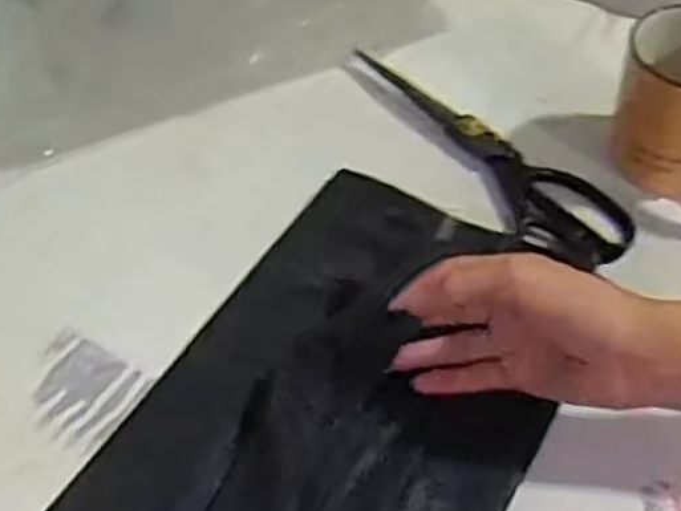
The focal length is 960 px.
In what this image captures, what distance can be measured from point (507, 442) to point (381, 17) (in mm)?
347

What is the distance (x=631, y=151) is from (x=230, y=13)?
1.188ft

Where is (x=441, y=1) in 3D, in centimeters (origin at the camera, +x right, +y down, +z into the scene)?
(7.5, -18.9, 70.6)

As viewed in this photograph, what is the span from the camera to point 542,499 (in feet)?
1.623

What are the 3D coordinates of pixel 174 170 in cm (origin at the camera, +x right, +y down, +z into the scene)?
(-10.8, -5.6, 63.2)

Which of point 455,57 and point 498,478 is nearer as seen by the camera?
point 498,478

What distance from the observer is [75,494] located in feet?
1.682

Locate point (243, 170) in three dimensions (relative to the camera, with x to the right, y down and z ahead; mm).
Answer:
(-64, -56, 637)

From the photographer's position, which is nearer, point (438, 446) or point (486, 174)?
point (438, 446)

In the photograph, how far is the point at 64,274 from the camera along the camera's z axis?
0.602 metres

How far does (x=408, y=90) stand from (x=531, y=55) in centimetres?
10.1

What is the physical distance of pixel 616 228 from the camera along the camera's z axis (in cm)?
58.7

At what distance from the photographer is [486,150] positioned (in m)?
0.628

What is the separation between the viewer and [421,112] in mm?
656

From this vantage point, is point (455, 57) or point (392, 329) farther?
point (455, 57)

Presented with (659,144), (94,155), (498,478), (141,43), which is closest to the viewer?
(498,478)

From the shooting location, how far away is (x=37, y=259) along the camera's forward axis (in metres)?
0.605

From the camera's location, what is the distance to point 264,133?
0.648m

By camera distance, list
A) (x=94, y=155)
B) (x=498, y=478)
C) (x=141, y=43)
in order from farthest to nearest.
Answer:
(x=141, y=43) > (x=94, y=155) > (x=498, y=478)

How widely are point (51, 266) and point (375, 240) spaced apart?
0.658 feet

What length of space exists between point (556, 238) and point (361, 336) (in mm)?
141

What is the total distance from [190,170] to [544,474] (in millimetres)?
295

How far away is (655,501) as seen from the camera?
19.19 inches
